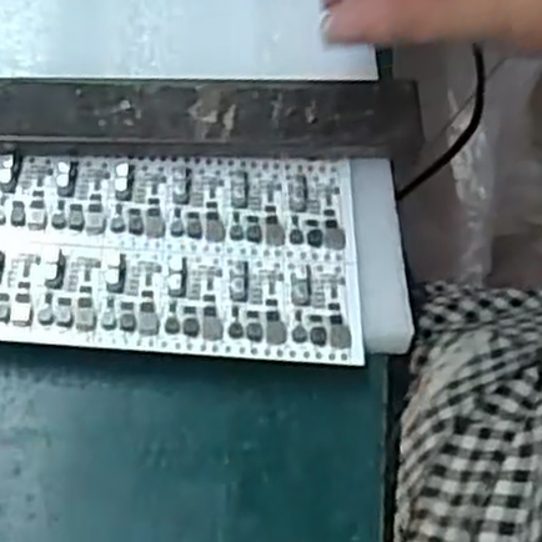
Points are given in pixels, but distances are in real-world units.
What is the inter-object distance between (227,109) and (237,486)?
0.469 feet

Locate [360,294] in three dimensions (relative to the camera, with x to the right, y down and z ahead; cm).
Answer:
(3.3, 0.8, 35.4)

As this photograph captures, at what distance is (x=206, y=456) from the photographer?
33.8 centimetres

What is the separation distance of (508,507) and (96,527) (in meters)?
0.139

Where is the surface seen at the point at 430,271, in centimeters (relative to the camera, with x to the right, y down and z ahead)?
(14.2, -0.2, 85.6)

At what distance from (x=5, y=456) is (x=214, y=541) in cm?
8.0

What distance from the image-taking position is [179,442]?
338 mm

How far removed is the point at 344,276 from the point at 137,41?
142 millimetres

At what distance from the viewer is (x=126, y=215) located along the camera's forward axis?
35.3 cm

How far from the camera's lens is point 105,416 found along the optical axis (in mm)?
338

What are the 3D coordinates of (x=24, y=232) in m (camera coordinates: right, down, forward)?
(-0.096, -0.015, 0.342)

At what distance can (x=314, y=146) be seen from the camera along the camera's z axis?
14.31 inches

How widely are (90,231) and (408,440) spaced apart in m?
0.160

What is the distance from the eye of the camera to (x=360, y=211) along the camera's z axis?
1.216ft

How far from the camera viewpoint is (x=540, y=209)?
0.991 metres

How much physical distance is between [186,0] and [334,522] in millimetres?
233

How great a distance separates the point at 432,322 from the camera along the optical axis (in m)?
0.493

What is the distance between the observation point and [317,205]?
1.208 ft
